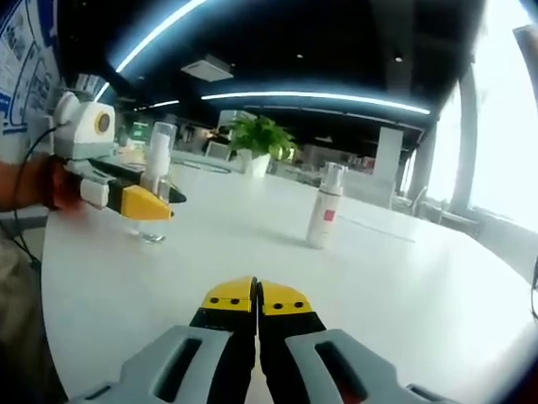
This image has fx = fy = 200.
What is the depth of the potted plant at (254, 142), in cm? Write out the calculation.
Actual size ≈ 24.0 cm
Opposite edges: (239, 155), (276, 125)
Size in pixels = √((276 - 239)² + (155 - 125)²) = 48 px
Depth = focal length × actual size / size in pixels = 200 × 24.0 / 48 = 100.0 cm
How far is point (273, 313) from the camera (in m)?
0.070
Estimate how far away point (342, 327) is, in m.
0.117
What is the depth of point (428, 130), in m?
3.003
